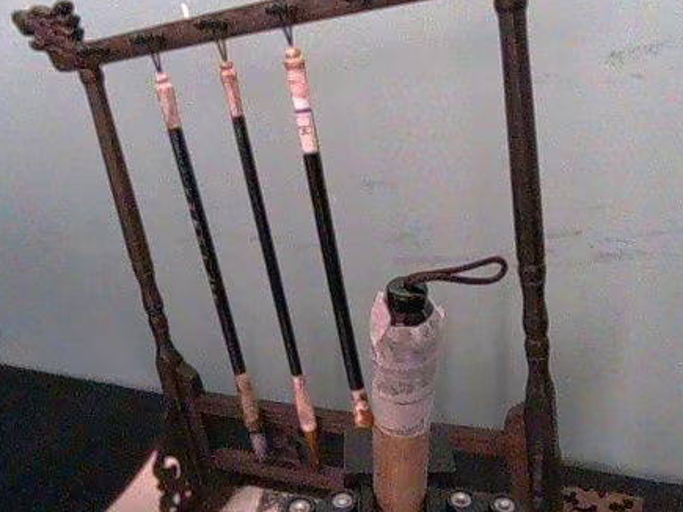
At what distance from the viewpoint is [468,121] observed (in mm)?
392

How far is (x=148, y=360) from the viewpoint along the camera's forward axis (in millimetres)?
673

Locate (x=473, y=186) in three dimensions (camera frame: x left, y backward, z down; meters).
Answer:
(-0.088, -0.408, -0.047)

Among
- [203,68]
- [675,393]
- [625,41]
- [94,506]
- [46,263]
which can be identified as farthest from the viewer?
[46,263]

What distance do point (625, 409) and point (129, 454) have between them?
1.408 ft

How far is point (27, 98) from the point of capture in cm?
59.6

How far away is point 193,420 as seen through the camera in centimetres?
43.9

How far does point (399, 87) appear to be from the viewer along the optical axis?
407 mm

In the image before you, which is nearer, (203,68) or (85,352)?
(203,68)

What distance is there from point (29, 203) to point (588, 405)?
57.7 cm

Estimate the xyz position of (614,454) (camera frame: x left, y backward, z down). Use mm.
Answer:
(-196, -435, 143)

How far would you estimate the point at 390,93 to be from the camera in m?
0.412

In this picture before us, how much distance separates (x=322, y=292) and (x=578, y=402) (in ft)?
0.700

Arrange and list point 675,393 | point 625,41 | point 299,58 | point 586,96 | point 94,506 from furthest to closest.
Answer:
point 94,506
point 675,393
point 586,96
point 625,41
point 299,58

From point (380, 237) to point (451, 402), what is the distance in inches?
5.71

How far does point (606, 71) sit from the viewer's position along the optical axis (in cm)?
34.0

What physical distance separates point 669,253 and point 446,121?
0.160m

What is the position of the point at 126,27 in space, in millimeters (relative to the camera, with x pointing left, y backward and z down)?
(172, -500, -184)

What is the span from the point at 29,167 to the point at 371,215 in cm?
38.8

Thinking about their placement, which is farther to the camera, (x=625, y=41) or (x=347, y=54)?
(x=347, y=54)

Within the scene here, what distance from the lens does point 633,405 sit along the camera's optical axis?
1.354 feet

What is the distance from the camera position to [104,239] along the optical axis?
0.626 meters

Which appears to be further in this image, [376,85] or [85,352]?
[85,352]
